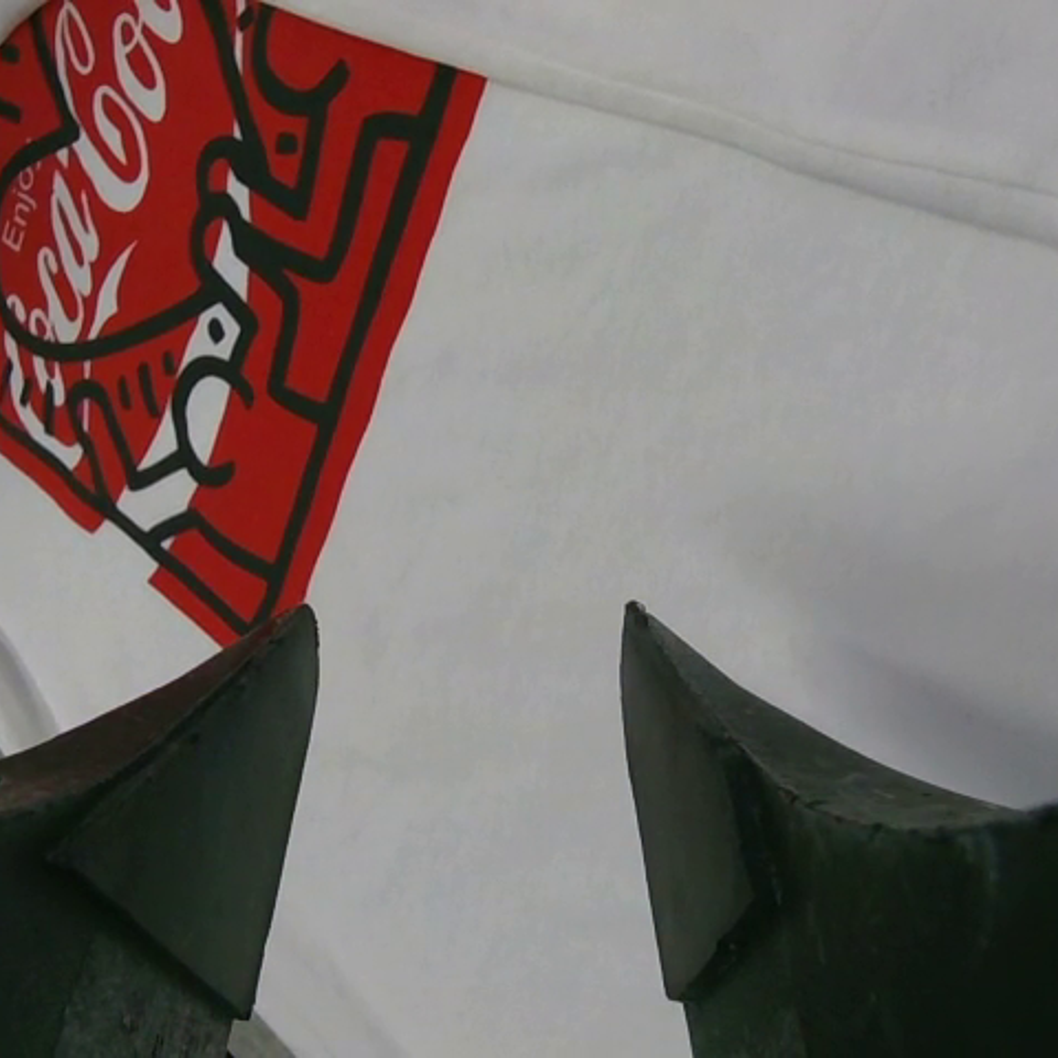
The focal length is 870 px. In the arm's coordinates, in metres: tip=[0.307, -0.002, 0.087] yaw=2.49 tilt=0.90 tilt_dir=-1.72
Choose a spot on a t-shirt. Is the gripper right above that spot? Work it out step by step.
T-shirt: at (217, 318)
Spot straight below the gripper: (640, 567)
Error right in the picture ≈ -0.147 m
Error up in the picture ≈ 0.069 m
Picture right, in the arm's axes = (cos(yaw), sin(yaw)) = (cos(2.49), sin(2.49)) = (-0.795, 0.606)
Picture up, in the arm's axes = (-sin(yaw), cos(yaw)) = (-0.606, -0.795)
Move = error right × picture right + error up × picture up = -0.147 × (-0.795, 0.606) + 0.069 × (-0.606, -0.795) = (0.075, -0.144) m
Goal = tip + move = (0.307, -0.002) + (0.075, -0.144) = (0.382, -0.146) m
Distance to move = √(0.075² + (-0.144)²) = 0.162 m
Lined up (within 0.02 m)? 0.162 ≥ 0.02, so no
